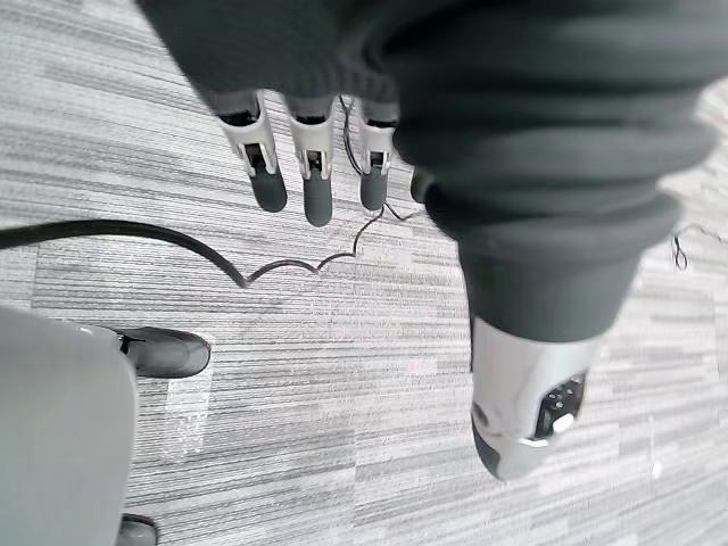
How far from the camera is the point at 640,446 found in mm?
1043

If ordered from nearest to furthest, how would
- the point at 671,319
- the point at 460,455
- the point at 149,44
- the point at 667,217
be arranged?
the point at 667,217 → the point at 149,44 → the point at 460,455 → the point at 671,319

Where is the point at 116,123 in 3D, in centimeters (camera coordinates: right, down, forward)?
(-39.7, -24.6, 53.2)

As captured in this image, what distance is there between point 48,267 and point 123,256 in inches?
3.63

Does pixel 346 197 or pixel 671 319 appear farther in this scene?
pixel 671 319

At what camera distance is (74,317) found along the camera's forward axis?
49.9 centimetres

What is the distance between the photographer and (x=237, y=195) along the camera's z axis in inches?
23.58

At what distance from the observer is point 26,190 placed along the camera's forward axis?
1.585 ft

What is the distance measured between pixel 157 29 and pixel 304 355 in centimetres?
59.5

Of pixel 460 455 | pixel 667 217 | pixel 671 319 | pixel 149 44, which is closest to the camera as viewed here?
pixel 667 217

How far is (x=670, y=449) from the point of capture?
3.670ft

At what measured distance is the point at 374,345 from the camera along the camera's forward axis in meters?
0.684

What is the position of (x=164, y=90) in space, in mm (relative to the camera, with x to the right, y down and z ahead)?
(-340, -313, 561)

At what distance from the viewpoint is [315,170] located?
15.7 cm

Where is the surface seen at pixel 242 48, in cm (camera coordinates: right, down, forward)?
(-2.6, -4.6, 6.8)

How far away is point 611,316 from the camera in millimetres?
80

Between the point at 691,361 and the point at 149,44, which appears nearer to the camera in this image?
the point at 149,44

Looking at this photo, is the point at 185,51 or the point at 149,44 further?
the point at 149,44

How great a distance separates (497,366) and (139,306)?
1.936ft

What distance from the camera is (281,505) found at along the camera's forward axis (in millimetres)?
589

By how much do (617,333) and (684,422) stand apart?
485 mm

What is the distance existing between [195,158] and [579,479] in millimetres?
1158

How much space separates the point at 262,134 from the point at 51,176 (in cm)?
57.1
